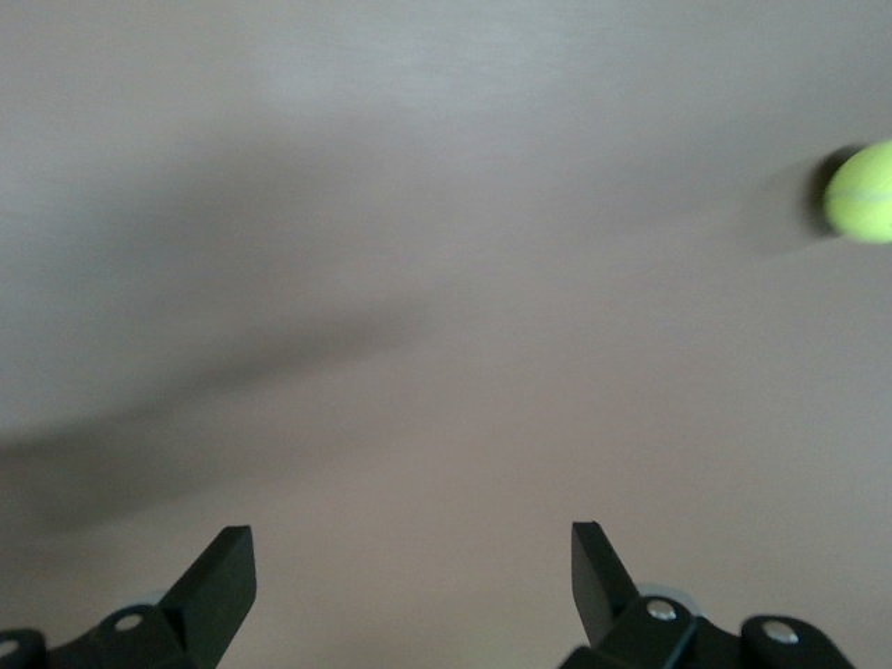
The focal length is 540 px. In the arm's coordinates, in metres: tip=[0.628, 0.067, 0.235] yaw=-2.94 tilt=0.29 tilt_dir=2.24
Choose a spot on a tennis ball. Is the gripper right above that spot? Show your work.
Tennis ball: pixel (859, 188)
Where the gripper would land: (385, 301)
Gap right in the picture ~ 0.327 m
Gap up in the picture ~ 0.073 m
Picture right, in the arm's axes = (cos(yaw), sin(yaw)) = (cos(-2.94), sin(-2.94)) = (-0.980, -0.200)
Picture up, in the arm's axes = (-sin(yaw), cos(yaw)) = (0.200, -0.980)
Move = gap right * picture right + gap up * picture up = 0.327 * (-0.980, -0.200) + 0.073 * (0.200, -0.980) = (-0.306, -0.137) m
New position = tip + move = (0.628, 0.067) + (-0.306, -0.137) = (0.322, -0.070) m
Length of the move = sqrt((-0.306)**2 + (-0.137)**2) = 0.335 m
Lined up (within 0.02 m)? 0.335 >= 0.02, so no
